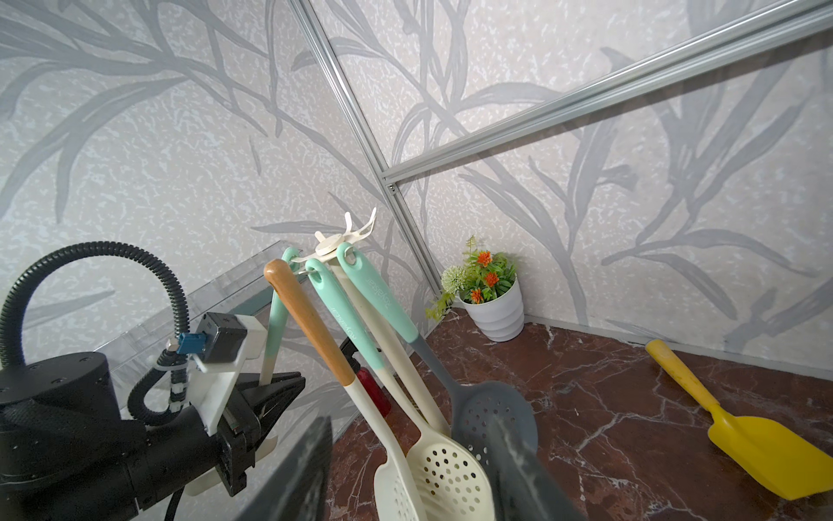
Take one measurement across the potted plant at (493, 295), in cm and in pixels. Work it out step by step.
True size ≈ 18.1 cm
Edge pixels: (443, 273), (523, 309)
Apparent size = sqrt((523 - 443)^2 + (309 - 273)^2) = 88 px
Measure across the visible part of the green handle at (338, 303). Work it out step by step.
True size ≈ 11.7 cm
Edge pixels: (310, 259), (379, 369)
Apparent size = sqrt((379 - 310)^2 + (369 - 259)^2) = 130 px
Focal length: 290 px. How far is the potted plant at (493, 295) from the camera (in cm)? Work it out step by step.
Depth = focal length * true size / apparent size = 290 * 18.1 / 88 = 59.6 cm
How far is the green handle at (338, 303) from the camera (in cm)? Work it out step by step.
Depth = focal length * true size / apparent size = 290 * 11.7 / 130 = 26.1 cm
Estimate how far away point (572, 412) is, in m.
0.45
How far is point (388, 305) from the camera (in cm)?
26.9
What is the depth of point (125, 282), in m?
0.50
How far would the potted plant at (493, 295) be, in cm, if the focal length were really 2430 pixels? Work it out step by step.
Depth = focal length * true size / apparent size = 2430 * 18.1 / 88 = 499.8 cm
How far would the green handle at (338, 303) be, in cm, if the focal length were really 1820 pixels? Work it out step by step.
Depth = focal length * true size / apparent size = 1820 * 11.7 / 130 = 163.8 cm
